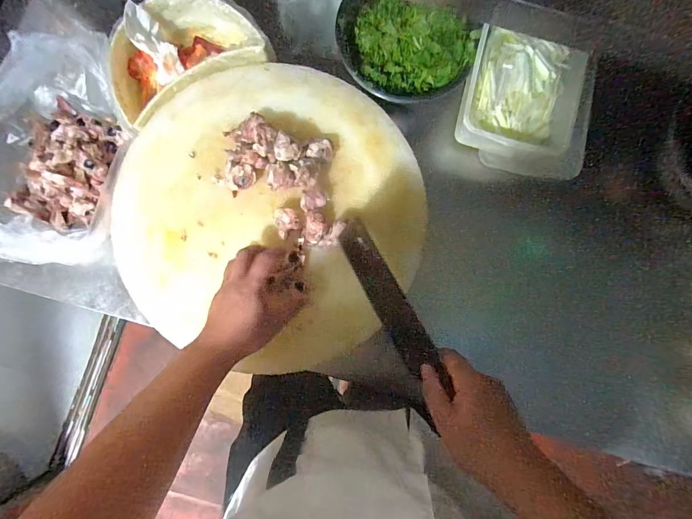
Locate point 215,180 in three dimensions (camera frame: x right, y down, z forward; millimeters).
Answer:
(-198, -120, 535)

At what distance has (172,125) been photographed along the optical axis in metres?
0.53

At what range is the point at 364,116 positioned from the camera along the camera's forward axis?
1.804 ft

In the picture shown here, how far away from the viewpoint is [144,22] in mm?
540

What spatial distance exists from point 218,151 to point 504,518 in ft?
1.83

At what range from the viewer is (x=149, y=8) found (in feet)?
1.77

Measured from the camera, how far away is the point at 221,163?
0.54 metres

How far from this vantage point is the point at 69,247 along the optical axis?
540 millimetres

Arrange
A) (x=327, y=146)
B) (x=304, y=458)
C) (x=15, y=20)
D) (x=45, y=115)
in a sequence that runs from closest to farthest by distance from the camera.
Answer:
(x=304, y=458) < (x=327, y=146) < (x=45, y=115) < (x=15, y=20)

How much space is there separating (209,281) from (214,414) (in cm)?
104.6

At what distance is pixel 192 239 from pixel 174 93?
224 millimetres

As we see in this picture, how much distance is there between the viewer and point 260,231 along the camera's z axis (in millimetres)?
540

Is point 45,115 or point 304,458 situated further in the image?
point 45,115

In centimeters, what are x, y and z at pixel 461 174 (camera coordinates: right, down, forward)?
(21.0, -15.5, 63.9)

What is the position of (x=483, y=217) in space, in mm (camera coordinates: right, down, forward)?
(251, -78, 644)

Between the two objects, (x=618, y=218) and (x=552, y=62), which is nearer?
(x=552, y=62)

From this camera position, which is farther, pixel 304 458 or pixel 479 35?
pixel 479 35

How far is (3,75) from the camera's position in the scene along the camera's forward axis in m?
0.48

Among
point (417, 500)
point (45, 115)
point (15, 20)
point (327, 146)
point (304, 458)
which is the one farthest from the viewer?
point (15, 20)

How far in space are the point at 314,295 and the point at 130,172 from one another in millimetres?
328

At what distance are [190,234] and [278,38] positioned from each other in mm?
404

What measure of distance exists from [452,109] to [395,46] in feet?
0.46

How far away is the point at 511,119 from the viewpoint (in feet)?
1.84
